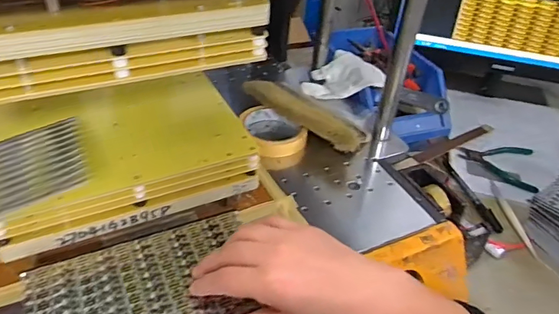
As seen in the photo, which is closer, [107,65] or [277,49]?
[107,65]

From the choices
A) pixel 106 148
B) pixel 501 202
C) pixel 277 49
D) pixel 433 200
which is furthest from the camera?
pixel 277 49

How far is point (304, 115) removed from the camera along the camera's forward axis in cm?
58.8

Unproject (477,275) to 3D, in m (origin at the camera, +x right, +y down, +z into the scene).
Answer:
(0.249, 0.148, 0.581)

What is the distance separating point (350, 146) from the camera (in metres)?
0.566

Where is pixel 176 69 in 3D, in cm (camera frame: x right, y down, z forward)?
(-8.4, -7.1, 36.5)

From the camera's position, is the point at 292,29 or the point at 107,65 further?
the point at 292,29

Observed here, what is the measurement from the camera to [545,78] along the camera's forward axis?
83.4 cm

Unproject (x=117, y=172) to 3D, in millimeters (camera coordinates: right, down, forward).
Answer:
(-155, 15, 430)

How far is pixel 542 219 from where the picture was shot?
59.5 centimetres

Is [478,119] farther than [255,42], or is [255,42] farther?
[478,119]

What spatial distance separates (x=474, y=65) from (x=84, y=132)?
720 mm

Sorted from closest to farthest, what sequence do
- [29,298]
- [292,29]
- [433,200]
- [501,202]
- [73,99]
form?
[29,298] < [73,99] < [433,200] < [501,202] < [292,29]

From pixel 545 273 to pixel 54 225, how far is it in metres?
0.568

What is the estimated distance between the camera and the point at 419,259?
19.32 inches

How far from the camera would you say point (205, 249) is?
0.417 m

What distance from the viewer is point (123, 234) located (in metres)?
0.464

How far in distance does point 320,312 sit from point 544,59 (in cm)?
71.9

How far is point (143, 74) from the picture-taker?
1.150 ft

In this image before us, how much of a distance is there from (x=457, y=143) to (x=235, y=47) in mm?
523

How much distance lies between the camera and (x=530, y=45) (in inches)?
31.45

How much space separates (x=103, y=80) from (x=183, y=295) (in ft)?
0.603

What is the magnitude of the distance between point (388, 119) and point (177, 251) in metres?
0.343
